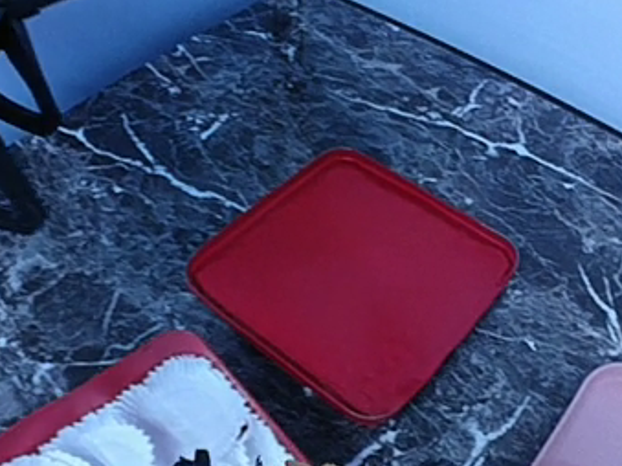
Prompt: How far does the camera sit from pixel (285,459) (cm)?
Response: 33.6 centimeters.

Prompt: How far from the camera would you say pixel (362,215) is (cm)?
Response: 49.0 centimeters.

Prompt: If I'm looking through this camera, how far away is pixel (582,142) (cm)?
Response: 54.6 centimeters.

